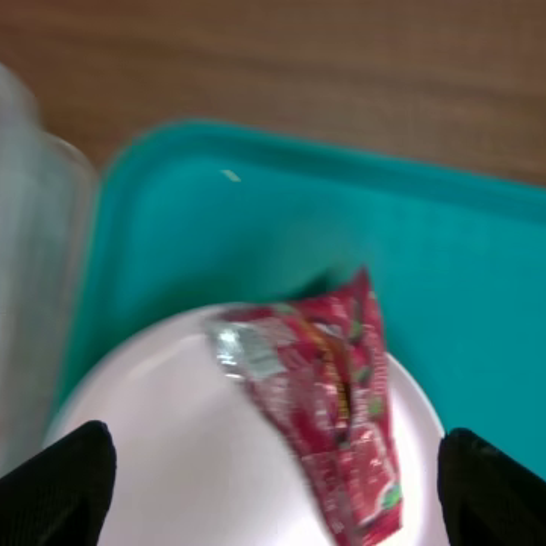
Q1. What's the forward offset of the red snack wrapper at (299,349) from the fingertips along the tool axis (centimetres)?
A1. Around 9.5 cm forward.

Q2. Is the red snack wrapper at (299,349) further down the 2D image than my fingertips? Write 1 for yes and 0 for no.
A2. 0.

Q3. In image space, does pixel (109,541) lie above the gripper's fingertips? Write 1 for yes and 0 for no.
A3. 0.

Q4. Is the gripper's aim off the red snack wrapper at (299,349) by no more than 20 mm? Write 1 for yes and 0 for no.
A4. 0

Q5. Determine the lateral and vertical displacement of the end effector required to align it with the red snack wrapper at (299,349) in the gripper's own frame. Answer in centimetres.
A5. You'd move 0.9 cm right and 4.3 cm down.

